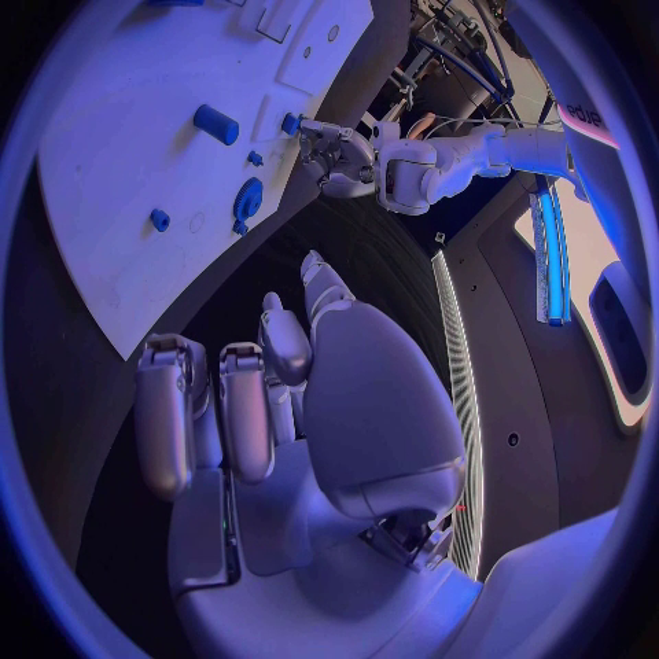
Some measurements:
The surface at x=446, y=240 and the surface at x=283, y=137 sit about 2.9 meters from each other.
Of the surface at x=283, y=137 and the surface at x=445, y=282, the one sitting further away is the surface at x=445, y=282.
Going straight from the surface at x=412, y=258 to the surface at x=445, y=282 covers 0.5 meters.
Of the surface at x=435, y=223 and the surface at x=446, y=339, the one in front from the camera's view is the surface at x=446, y=339.
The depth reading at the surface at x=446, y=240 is 2.3 meters.
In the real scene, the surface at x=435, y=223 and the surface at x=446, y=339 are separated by 1.5 meters, point to point.
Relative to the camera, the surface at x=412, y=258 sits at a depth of 2.0 meters.
